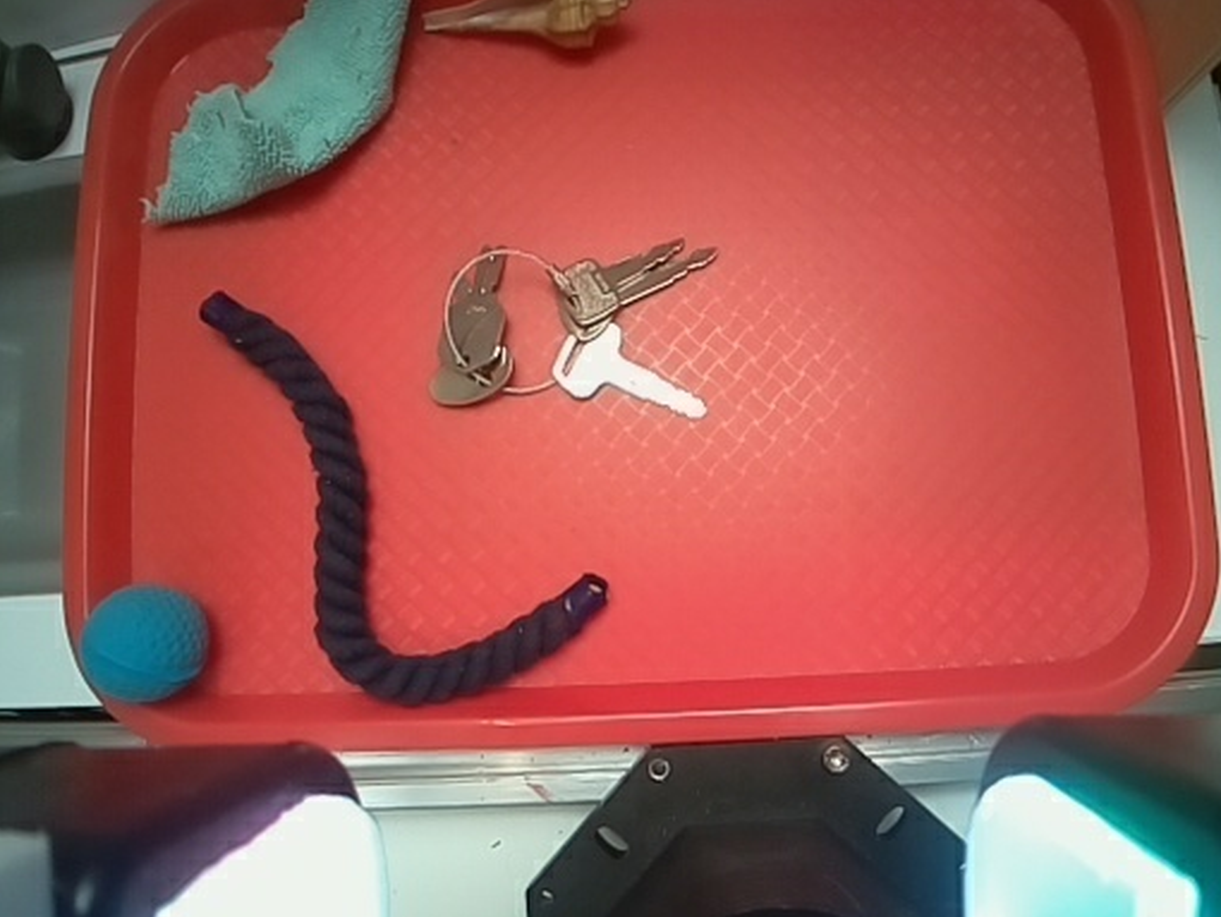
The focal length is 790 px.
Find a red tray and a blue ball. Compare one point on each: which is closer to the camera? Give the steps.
Red tray: pixel (975, 209), depth ≈ 28.3 cm
Blue ball: pixel (147, 640), depth ≈ 25.4 cm
Comparison: 25.4 < 28.3
Answer: blue ball
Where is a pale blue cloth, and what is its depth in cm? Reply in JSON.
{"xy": [281, 89], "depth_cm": 27.1}
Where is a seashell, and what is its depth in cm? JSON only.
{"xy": [539, 8], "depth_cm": 27.9}
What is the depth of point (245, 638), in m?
0.279
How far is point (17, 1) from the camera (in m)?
0.284
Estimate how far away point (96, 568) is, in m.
0.273
